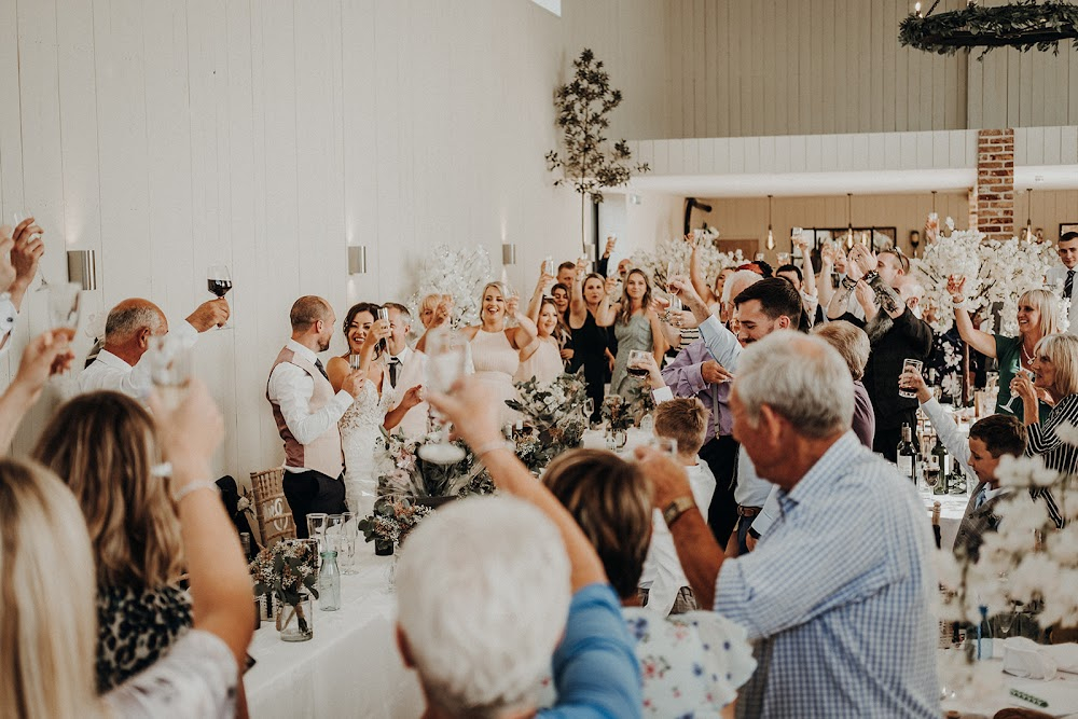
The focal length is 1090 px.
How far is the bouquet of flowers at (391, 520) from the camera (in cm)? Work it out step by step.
Edge pixels: (367, 541), (412, 498)
True span ≈ 21.0 cm
Apparent span = √((412 - 367)² + (541 - 498)²) = 62 px
Distance = focal length · true span / apparent span = 1090 · 21.0 / 62 = 369.2 cm
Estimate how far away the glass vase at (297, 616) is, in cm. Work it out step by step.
Edge pixels: (301, 595), (300, 641)
True span ≈ 12.8 cm
Apparent span = √((301 - 300)² + (641 - 595)²) = 46 px
Distance = focal length · true span / apparent span = 1090 · 12.8 / 46 = 303.3 cm
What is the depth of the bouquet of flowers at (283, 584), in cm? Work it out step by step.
Edge pixels: (284, 539), (286, 640)
True span ≈ 27.9 cm
Apparent span = √((286 - 284)² + (640 - 539)²) = 101 px
Distance = focal length · true span / apparent span = 1090 · 27.9 / 101 = 301.1 cm
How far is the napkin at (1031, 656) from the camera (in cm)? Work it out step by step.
Edge pixels: (1002, 664), (1056, 664)
True span ≈ 13.8 cm
Apparent span = 1056 - 1002 = 54 px
Distance = focal length · true span / apparent span = 1090 · 13.8 / 54 = 278.6 cm
